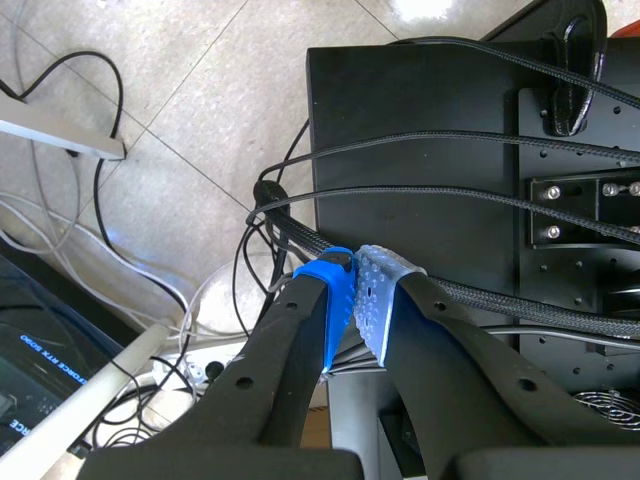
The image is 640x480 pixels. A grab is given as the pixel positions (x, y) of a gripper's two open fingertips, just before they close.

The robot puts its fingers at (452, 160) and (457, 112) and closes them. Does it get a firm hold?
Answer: Yes

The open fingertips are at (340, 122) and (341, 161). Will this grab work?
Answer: No

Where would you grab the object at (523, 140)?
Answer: [[412, 158], [414, 114]]

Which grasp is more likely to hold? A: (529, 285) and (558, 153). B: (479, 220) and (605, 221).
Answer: B

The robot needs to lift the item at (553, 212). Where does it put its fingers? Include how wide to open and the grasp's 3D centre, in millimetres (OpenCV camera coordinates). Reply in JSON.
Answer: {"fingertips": [[440, 212], [446, 167]], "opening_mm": 26, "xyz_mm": [71, -34, 231]}

